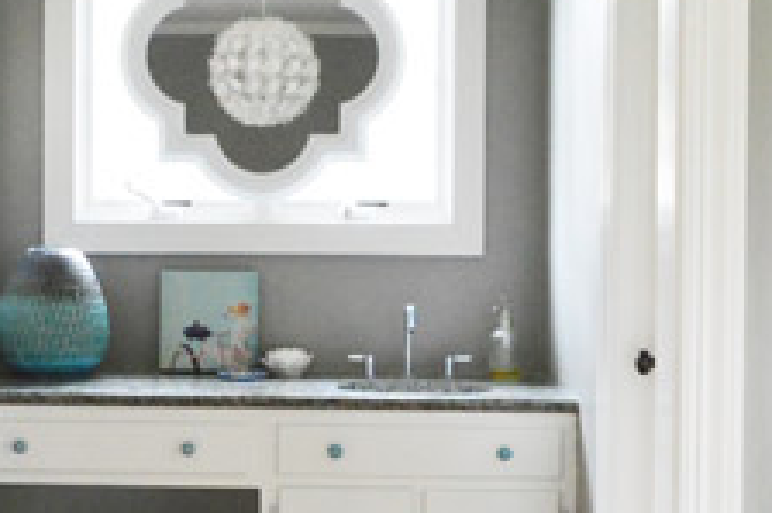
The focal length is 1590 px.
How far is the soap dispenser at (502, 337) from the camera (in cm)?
429.7
